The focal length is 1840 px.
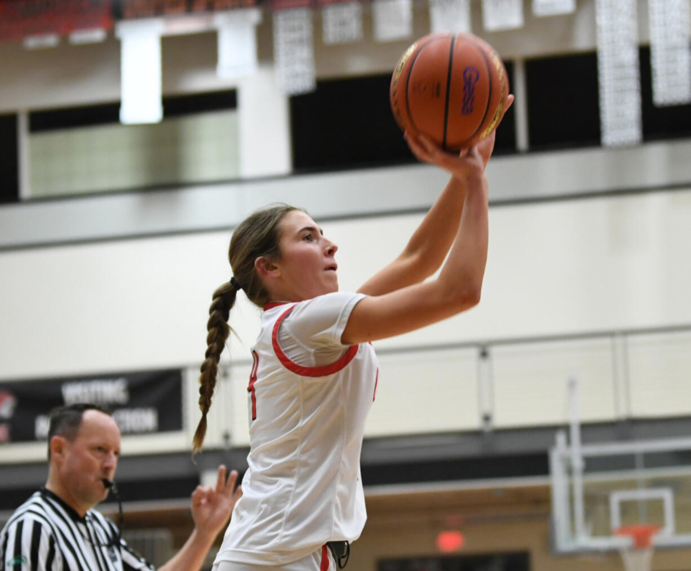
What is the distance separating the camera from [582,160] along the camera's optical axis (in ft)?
70.0

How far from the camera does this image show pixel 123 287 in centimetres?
2241

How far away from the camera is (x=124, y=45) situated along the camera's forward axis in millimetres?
20849

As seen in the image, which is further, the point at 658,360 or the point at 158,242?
the point at 158,242

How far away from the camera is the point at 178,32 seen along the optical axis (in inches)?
845

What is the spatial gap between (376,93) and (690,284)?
180 inches

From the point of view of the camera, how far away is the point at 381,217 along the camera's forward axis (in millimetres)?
21923

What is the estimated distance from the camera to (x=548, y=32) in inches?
848

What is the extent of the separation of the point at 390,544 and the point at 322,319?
1876cm

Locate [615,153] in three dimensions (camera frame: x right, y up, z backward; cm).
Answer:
(312, 152, -2122)

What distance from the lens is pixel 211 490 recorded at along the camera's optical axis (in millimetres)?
6345

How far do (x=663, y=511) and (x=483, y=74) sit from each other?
38.0ft

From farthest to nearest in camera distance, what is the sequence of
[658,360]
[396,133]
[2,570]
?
[396,133], [658,360], [2,570]

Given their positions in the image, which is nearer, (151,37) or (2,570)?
(2,570)

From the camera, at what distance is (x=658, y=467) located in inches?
626

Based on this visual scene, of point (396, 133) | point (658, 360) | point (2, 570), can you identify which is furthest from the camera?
point (396, 133)

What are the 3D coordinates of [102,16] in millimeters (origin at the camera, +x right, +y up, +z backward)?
(-2768, 3074, -20942)

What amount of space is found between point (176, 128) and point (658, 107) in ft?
19.6

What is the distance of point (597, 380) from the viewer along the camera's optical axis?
18.9 m

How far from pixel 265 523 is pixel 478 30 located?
58.9 ft

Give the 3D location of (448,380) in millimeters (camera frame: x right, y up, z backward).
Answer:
(1087, -1001, -19401)

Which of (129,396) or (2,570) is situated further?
(129,396)

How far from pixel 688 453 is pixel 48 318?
30.7 feet
